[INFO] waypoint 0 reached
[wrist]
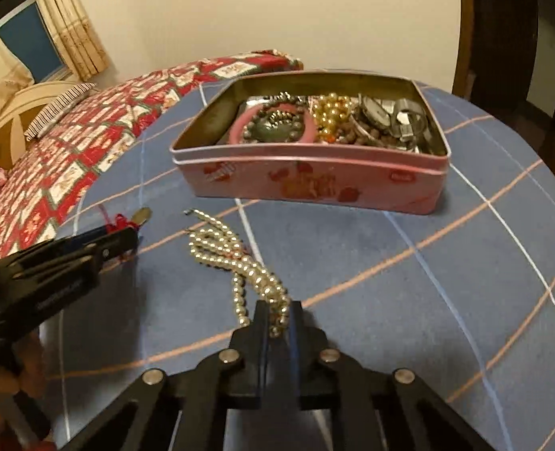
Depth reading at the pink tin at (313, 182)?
About 6.2 inches
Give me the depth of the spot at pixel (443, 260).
About 5.0 inches
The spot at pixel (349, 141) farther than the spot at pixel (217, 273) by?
About 1.0 inches
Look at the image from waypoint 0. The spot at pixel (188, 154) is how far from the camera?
About 6.4 inches
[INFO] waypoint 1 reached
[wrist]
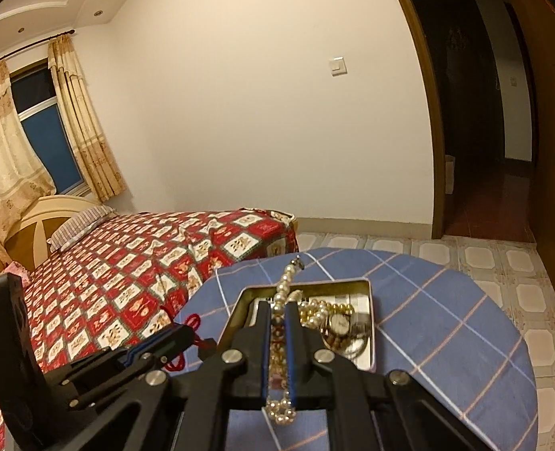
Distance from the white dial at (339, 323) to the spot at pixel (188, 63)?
About 75.2 inches
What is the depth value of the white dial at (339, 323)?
About 11.2 inches
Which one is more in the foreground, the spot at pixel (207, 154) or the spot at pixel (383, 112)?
The spot at pixel (383, 112)
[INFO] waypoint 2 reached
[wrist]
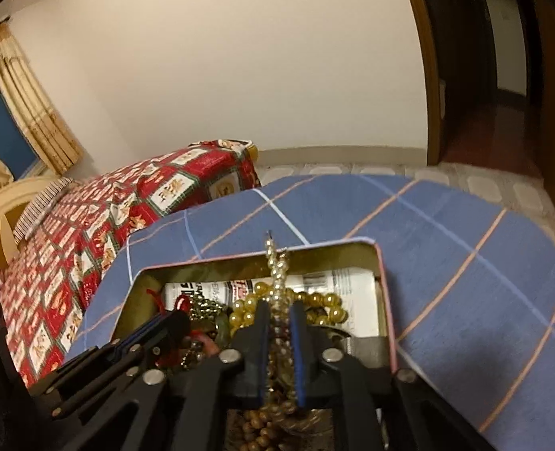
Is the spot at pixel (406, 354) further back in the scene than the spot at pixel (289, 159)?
No
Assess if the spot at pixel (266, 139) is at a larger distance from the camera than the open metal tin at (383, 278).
Yes
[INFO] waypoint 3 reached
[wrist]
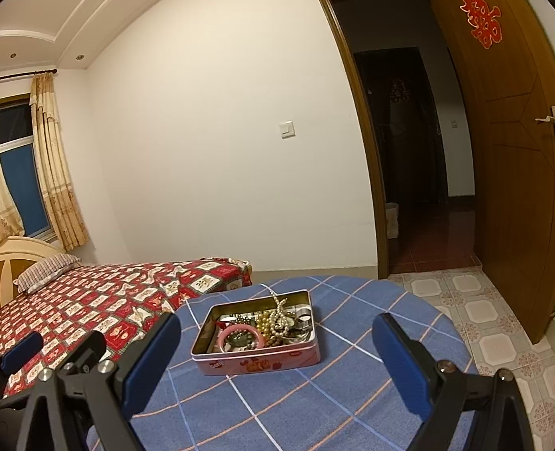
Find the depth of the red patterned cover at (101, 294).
About 30.5 inches
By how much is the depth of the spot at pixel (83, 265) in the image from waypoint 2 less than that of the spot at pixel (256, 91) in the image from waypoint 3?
42.6 inches
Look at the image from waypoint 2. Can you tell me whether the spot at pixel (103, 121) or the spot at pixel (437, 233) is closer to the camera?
The spot at pixel (437, 233)
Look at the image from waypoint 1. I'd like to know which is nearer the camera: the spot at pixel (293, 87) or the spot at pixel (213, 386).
The spot at pixel (213, 386)
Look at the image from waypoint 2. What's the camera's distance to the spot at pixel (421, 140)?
About 41.5 inches
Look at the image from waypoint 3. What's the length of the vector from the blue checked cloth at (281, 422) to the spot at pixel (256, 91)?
About 63.6 inches
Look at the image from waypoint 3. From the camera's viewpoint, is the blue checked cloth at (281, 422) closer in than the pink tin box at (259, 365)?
Yes
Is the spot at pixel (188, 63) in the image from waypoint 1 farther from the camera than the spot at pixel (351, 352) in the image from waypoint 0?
Yes
